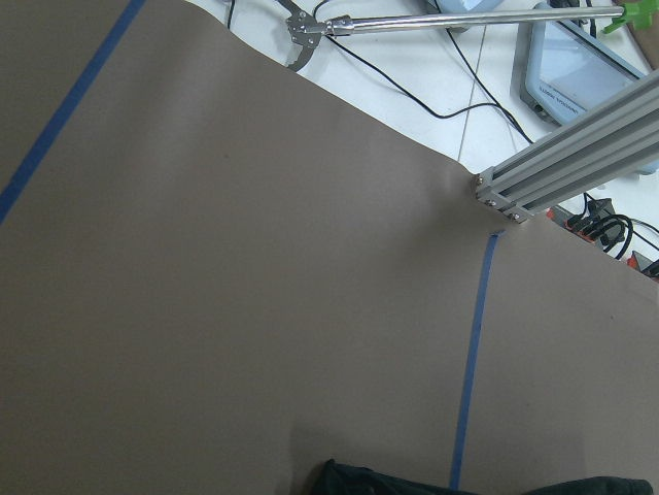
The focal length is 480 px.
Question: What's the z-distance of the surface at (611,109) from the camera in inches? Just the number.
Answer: 15.2

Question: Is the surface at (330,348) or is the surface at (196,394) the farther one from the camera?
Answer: surface at (330,348)

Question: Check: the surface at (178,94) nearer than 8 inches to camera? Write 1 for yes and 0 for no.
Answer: 0

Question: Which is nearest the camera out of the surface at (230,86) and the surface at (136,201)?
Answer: surface at (136,201)

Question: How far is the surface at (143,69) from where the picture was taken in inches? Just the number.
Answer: 15.6

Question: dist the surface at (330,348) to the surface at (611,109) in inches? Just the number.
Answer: 11.7

